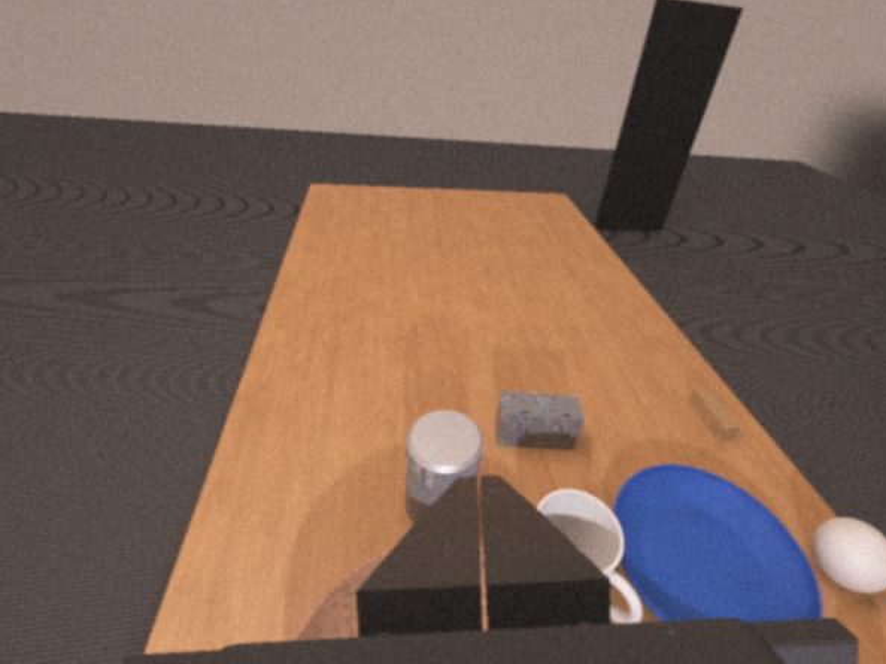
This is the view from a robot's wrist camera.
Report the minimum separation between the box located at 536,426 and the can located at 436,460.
About 7 cm
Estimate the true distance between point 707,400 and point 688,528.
About 20 cm
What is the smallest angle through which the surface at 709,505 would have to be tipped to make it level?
About 21 degrees
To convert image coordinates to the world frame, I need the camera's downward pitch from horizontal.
About 38 degrees
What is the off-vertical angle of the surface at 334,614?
About 20 degrees
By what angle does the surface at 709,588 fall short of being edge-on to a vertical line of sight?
About 90 degrees
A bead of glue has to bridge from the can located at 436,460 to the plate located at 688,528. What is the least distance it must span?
About 14 cm
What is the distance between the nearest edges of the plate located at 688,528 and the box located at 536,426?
About 7 cm
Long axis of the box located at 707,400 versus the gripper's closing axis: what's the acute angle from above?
About 83 degrees
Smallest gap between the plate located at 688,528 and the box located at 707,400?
About 8 cm
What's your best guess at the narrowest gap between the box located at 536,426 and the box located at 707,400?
About 20 cm
